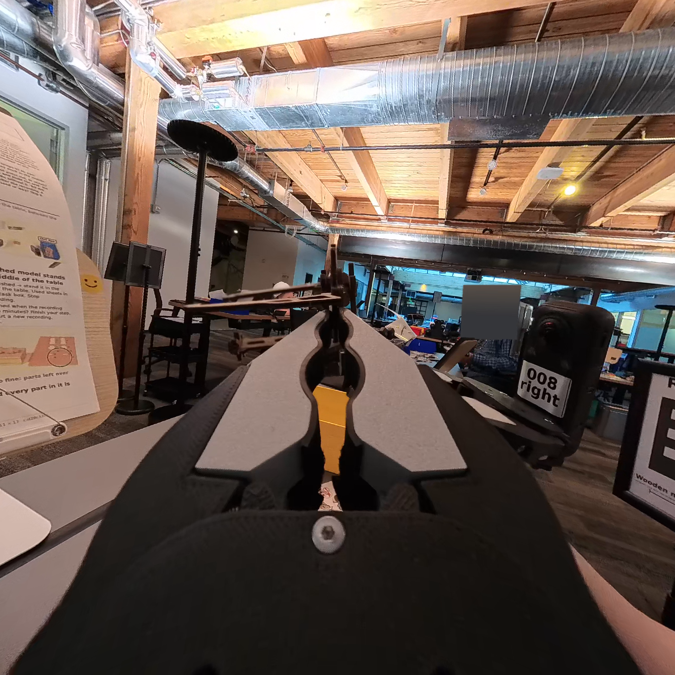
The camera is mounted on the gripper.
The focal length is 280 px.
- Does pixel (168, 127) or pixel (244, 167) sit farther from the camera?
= pixel (244, 167)
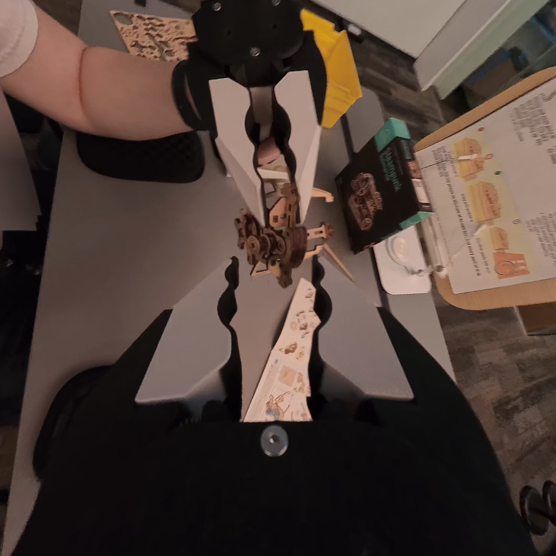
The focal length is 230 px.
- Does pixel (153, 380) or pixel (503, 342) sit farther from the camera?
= pixel (503, 342)
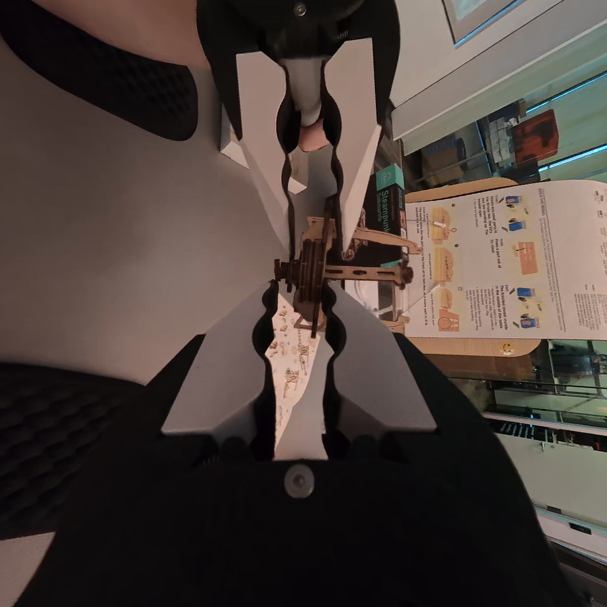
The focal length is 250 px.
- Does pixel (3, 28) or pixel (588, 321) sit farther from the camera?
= pixel (588, 321)
